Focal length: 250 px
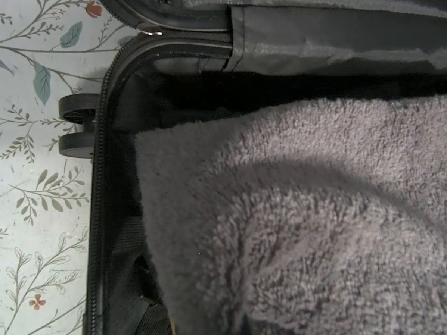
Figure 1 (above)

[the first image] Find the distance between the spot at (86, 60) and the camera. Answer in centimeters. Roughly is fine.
25
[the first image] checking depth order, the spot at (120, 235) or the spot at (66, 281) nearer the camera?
spot at (120, 235)
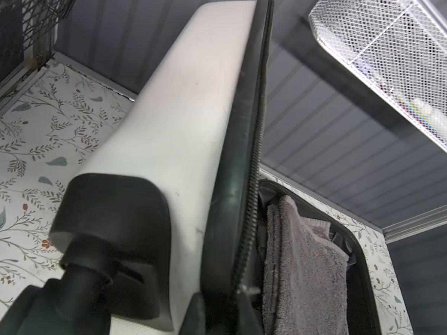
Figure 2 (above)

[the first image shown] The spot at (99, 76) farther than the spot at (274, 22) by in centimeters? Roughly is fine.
8
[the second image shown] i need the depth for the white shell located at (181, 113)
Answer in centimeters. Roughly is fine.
13
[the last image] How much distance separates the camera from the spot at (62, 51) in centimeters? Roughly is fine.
56
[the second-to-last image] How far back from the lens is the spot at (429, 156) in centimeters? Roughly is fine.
16
